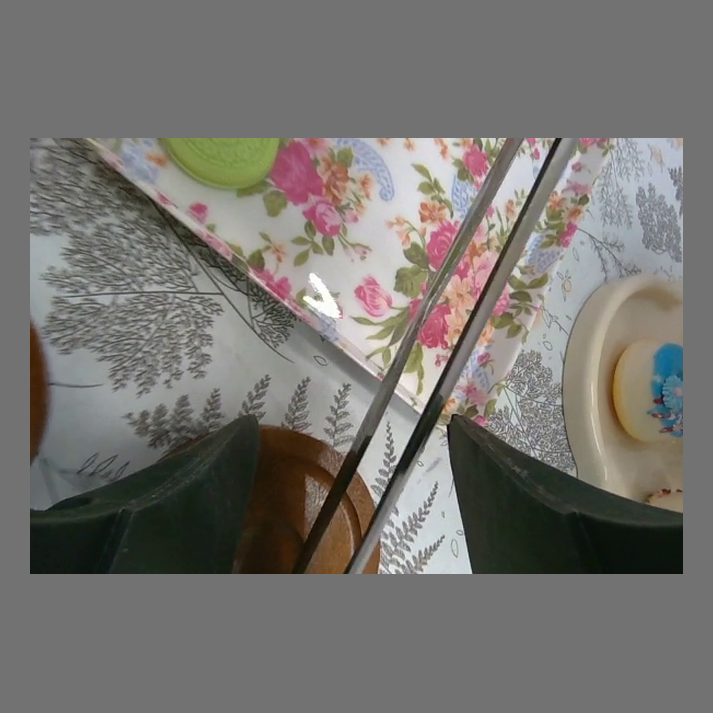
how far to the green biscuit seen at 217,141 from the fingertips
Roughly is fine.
0.12m
